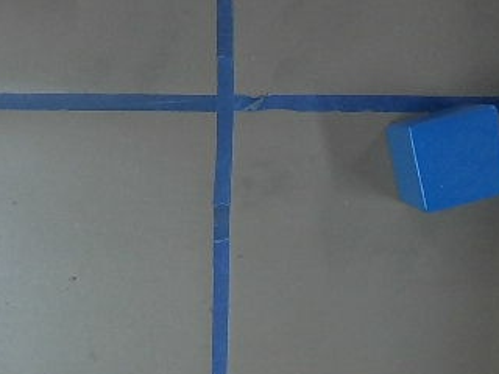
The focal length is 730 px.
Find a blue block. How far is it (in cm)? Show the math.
Position in the image: (448, 155)
Opposite edges: (439, 112), (459, 205)
Size in the image = √((459 − 439)² + (205 − 112)²) = 95 px
Real size ≈ 5.2 cm
Depth = focal length × real size ÷ size in the image = 730 × 5.2 ÷ 95 = 40.0 cm
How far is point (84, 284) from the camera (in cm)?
46.3
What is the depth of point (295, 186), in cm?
45.0
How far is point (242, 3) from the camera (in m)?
0.428
